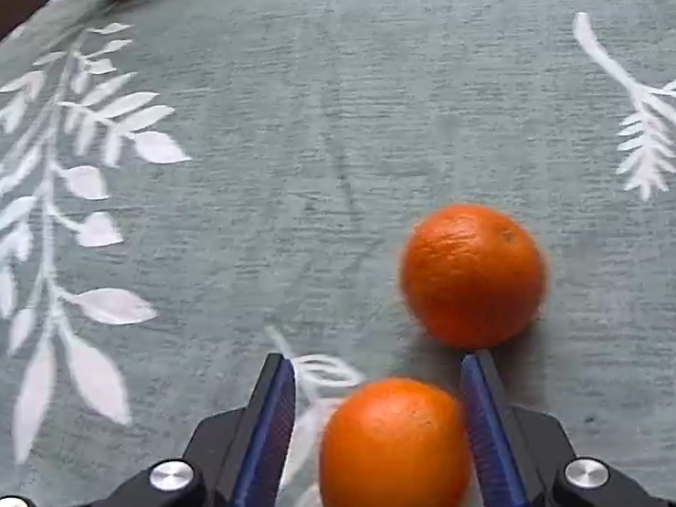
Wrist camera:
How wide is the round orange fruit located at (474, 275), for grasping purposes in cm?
3.6 cm or so.
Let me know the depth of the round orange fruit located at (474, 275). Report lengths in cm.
Close to 13.5 cm.
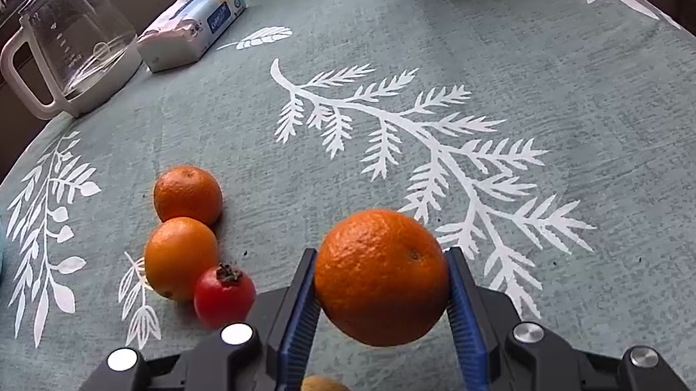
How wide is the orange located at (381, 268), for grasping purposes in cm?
3.5 cm or so.
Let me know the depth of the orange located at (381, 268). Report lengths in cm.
Close to 9.5 cm.
